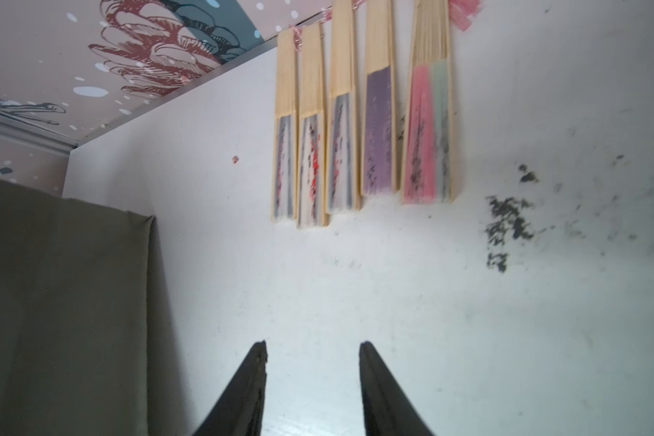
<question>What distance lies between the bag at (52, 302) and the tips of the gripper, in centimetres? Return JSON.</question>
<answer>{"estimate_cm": 28.9}</answer>
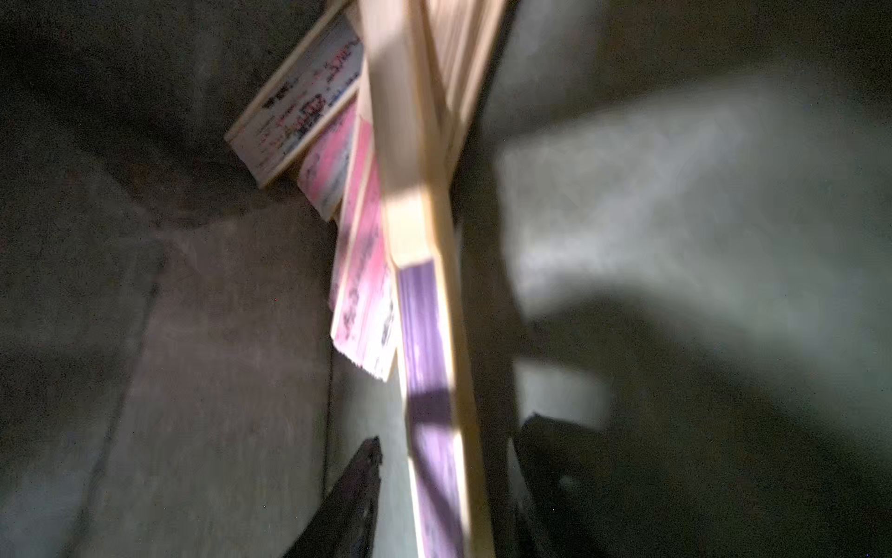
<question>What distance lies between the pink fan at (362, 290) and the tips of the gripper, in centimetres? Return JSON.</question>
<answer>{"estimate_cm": 8.0}</answer>
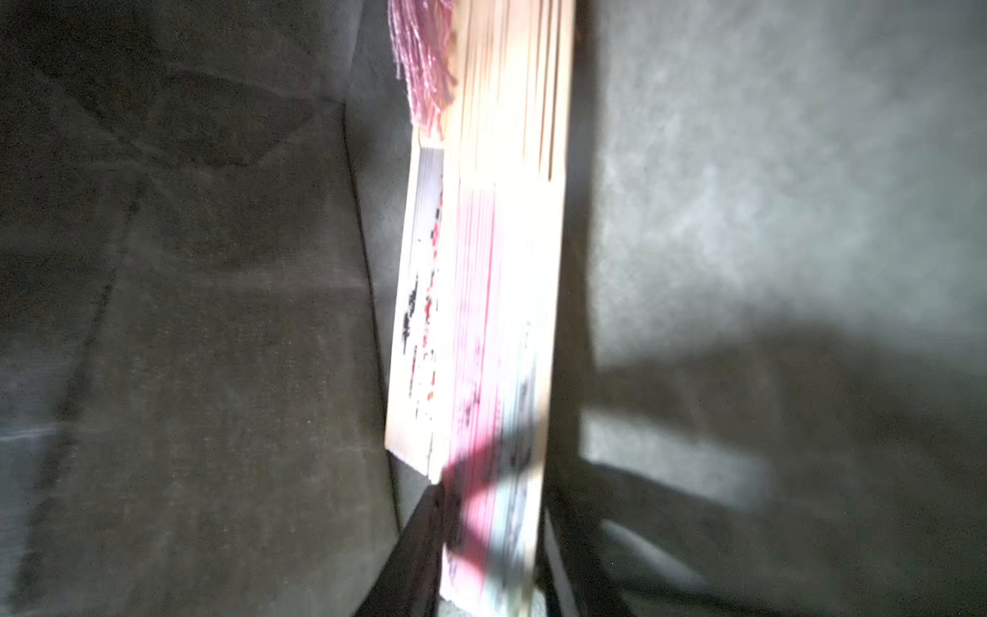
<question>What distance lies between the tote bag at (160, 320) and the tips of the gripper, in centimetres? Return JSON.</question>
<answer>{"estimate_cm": 12.0}</answer>
